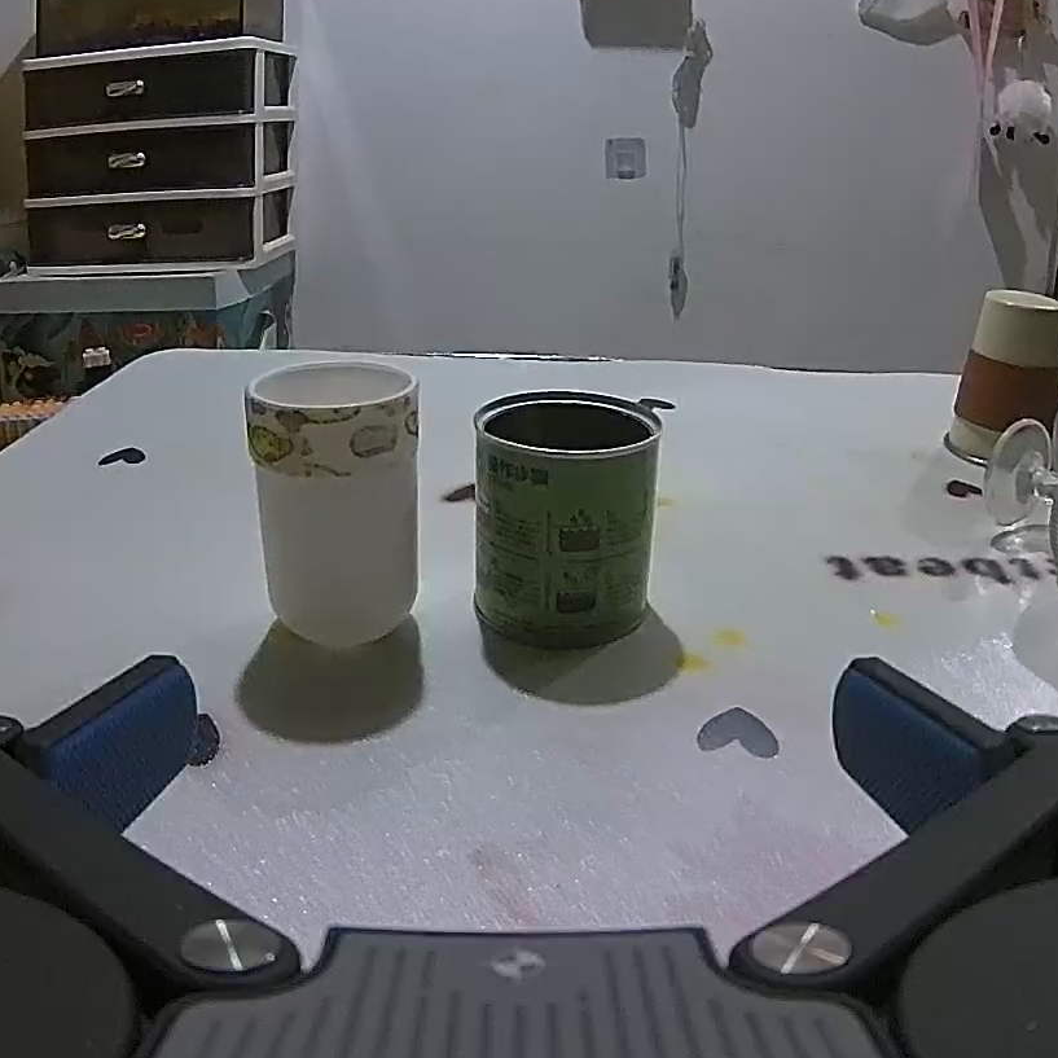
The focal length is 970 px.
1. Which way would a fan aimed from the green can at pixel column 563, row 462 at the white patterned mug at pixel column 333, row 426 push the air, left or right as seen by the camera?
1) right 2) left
2) left
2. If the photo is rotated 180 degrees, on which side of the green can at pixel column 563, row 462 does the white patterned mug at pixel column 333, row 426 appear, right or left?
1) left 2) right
2) right
